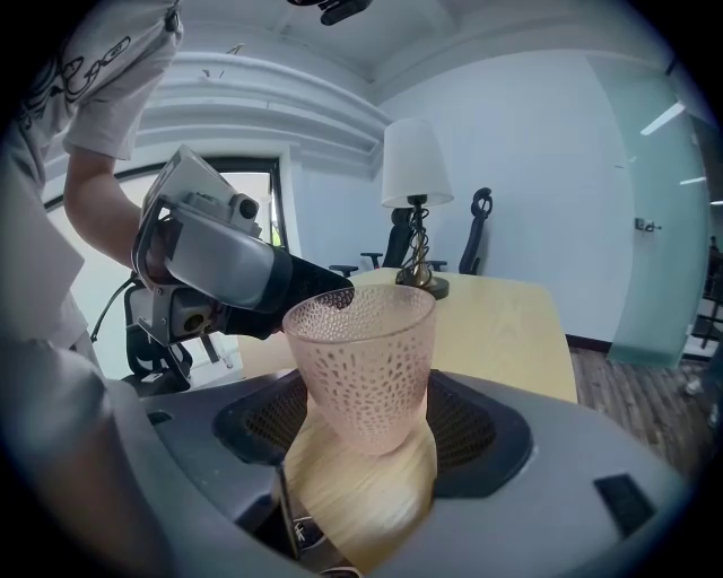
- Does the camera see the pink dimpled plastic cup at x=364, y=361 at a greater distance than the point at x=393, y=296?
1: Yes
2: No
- 2
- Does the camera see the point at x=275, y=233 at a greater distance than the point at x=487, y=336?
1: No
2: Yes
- 2
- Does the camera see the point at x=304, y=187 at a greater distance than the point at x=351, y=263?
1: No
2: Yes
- 1
